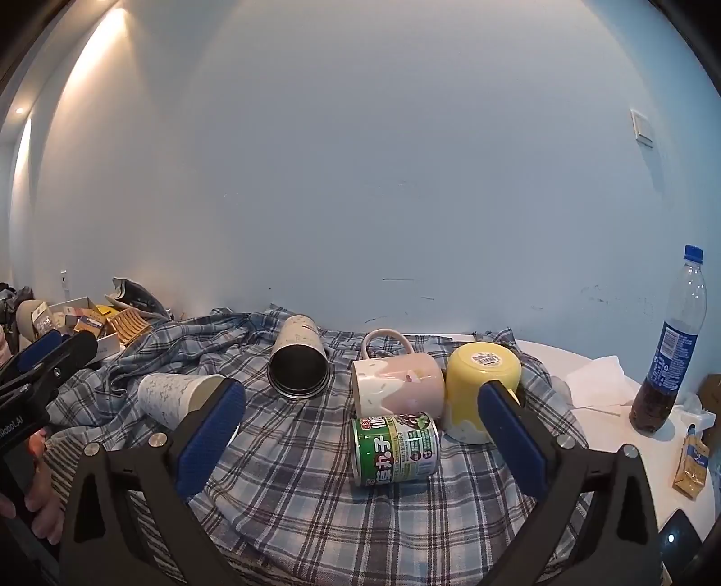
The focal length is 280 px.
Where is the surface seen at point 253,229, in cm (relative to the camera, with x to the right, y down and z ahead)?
(-22.3, -15.0, 54.2)

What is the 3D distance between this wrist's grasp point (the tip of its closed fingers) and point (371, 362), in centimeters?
16.6

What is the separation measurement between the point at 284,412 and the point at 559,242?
0.597 m

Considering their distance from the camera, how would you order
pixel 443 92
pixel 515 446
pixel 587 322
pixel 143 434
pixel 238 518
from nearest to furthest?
1. pixel 515 446
2. pixel 238 518
3. pixel 143 434
4. pixel 443 92
5. pixel 587 322

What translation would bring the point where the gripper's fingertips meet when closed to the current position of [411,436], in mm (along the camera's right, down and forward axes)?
(42, 76, 79)

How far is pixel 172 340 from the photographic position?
0.412m

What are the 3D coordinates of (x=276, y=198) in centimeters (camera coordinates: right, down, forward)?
(-16.8, -20.7, 51.7)

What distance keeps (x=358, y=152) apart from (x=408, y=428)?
46.9cm

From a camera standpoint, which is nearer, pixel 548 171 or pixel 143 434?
pixel 143 434

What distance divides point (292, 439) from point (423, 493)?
15.6 centimetres

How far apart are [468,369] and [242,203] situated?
0.529 m

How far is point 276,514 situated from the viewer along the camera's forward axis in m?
0.184

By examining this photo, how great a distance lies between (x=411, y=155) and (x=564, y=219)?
1.149 feet

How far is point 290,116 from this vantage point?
0.462 meters

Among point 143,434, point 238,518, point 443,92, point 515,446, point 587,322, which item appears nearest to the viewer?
point 515,446

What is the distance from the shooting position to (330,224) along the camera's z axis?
52.1 centimetres

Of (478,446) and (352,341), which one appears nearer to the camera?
(478,446)

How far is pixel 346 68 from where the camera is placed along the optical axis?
417mm

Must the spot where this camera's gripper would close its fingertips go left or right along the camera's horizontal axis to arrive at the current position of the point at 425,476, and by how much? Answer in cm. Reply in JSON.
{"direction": "right", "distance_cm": 5.7}

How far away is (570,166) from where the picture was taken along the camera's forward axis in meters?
0.410

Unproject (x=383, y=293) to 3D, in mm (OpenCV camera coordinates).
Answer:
(47, -14, 546)

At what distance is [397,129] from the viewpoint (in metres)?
0.449

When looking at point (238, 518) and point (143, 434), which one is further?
point (143, 434)

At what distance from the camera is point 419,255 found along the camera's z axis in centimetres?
51.6

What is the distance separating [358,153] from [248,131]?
0.813ft

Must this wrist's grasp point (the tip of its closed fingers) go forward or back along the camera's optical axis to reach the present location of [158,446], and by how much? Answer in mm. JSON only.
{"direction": "back", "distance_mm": 71}

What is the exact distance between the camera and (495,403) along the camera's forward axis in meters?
0.092
